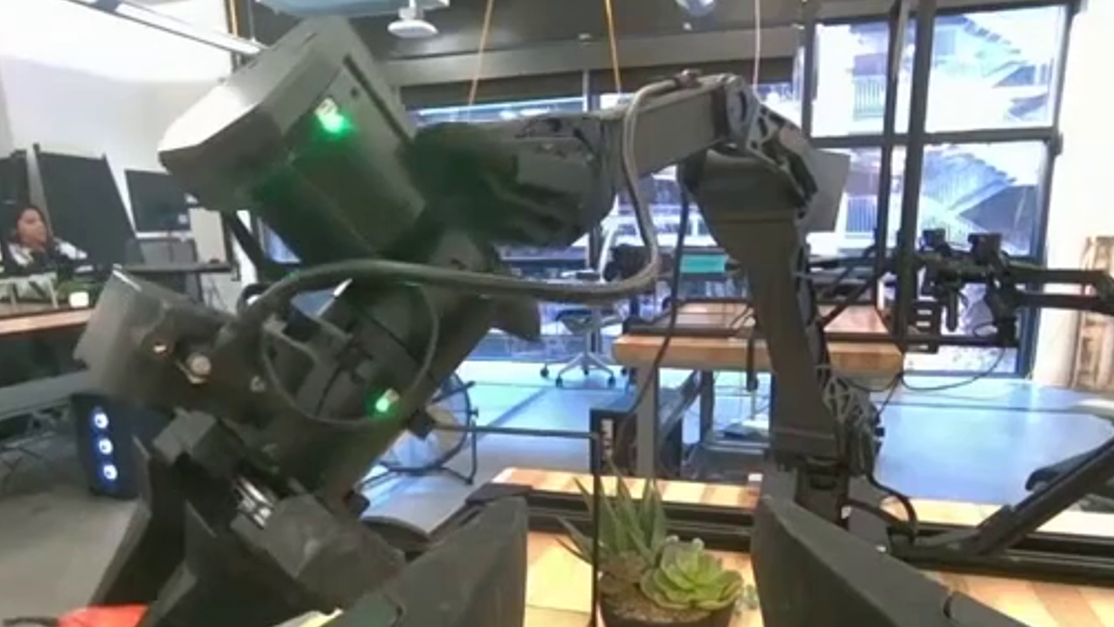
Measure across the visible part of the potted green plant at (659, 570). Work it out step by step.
Physical span ~ 9.2 cm
Edge pixels: (603, 623), (692, 540)
Span in the image = sqrt((692 - 603)**2 + (623 - 540)**2) = 122 px
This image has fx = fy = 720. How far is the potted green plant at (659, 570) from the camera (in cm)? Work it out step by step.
Distance from the camera = focal length * physical span / span in the image = 720 * 9.2 / 122 = 54.3 cm
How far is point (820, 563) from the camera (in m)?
0.082
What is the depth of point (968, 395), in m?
4.327
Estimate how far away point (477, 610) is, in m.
0.072
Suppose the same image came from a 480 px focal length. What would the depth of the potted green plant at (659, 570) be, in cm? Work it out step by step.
Distance from the camera = focal length * physical span / span in the image = 480 * 9.2 / 122 = 36.2 cm
